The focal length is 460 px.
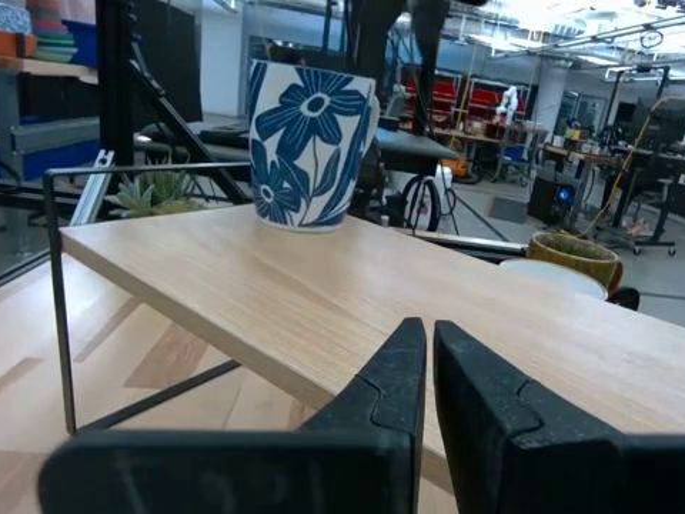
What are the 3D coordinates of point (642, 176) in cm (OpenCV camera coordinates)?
(293.4, -78.9, 425.3)

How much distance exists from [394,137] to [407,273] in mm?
1165

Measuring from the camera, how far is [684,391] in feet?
0.608

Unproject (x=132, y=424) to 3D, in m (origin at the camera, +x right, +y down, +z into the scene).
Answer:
(-0.148, 0.119, 0.338)

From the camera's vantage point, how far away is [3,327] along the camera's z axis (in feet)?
1.446

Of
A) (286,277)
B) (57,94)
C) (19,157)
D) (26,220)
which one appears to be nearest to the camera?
(286,277)

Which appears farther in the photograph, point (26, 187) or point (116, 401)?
point (26, 187)

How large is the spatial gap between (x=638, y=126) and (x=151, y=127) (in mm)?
4702

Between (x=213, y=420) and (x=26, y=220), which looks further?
(x=26, y=220)

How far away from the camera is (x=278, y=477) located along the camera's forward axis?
3.5cm

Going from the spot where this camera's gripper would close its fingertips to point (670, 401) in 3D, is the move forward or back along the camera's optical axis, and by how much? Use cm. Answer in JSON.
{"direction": "forward", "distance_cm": 7.0}

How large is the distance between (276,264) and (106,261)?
3.33 inches

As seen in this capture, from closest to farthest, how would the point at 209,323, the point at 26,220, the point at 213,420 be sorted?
the point at 209,323 < the point at 213,420 < the point at 26,220

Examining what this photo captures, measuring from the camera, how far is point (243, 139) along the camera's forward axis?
46.45 inches

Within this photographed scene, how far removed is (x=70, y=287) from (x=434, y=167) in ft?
3.037

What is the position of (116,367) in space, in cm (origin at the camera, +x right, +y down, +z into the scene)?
(-18.8, 9.2, 40.2)

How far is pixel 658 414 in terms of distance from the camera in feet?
0.553

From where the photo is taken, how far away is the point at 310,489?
0.116 feet

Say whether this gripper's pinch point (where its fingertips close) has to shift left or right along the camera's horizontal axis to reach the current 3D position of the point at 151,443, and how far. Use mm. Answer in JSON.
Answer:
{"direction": "left", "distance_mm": 35}

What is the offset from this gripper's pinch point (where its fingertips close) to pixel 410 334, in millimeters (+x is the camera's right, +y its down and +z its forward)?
(-7, -3, -15)

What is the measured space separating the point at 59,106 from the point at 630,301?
3350mm

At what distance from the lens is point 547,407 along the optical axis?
0.062 m

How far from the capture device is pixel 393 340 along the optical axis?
9.2cm

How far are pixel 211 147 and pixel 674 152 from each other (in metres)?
4.682

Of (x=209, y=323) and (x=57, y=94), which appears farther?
(x=57, y=94)

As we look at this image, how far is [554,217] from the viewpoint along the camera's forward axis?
445.5cm

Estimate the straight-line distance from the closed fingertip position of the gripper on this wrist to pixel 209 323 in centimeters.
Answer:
11.8
